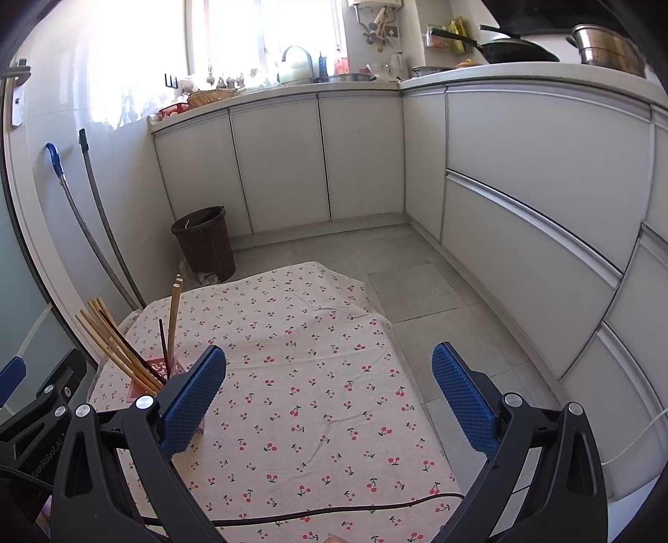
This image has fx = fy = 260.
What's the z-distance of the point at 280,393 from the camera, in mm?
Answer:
It's roughly 348 mm from the lens.
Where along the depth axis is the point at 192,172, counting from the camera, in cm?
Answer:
About 103.0 cm from the camera.
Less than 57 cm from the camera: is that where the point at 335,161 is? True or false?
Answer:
False.
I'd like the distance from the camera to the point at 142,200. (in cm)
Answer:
The camera is 84.1 cm from the point at 142,200.
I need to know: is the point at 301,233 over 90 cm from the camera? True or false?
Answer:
True.
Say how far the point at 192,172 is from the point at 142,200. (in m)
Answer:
Estimated: 0.291 m.
